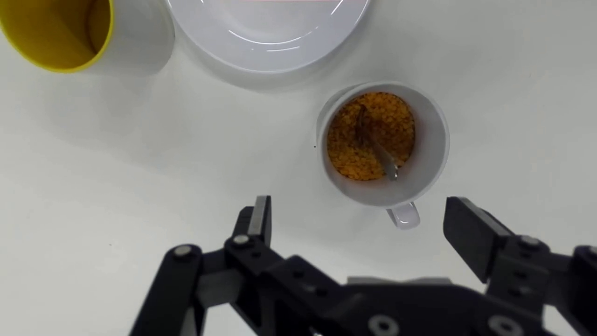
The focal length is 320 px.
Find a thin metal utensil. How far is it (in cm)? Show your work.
Location: (384, 157)
Endpoints: (358, 117), (393, 181)
Span in the image = √((393 - 358)² + (181 - 117)²) = 73 px
True span ≈ 6.0 cm
Depth = focal length × true span / span in the image = 320 × 6.0 / 73 = 26.3 cm
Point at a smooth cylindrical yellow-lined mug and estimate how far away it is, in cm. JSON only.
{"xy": [59, 47], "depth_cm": 25.2}
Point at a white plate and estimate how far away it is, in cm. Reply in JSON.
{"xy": [270, 36], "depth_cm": 29.2}
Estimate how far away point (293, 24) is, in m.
0.289
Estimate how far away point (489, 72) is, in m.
0.294
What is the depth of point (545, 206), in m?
0.321
